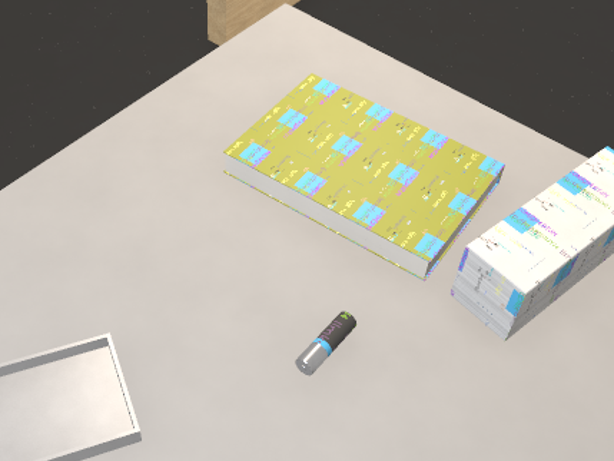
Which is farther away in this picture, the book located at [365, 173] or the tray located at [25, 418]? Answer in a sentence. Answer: My answer is the book.
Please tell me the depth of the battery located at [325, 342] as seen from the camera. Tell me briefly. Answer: Roughly 27.7 inches from the viewpoint.
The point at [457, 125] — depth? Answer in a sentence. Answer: That's 36.6 inches.
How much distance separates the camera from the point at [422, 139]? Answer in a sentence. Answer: I'd say 34.2 inches.
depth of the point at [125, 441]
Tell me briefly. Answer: Maybe 25.3 inches.
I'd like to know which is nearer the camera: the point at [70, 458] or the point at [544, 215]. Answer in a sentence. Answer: The closer one is the point at [70, 458].
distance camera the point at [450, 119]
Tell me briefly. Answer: Estimated at 36.8 inches.
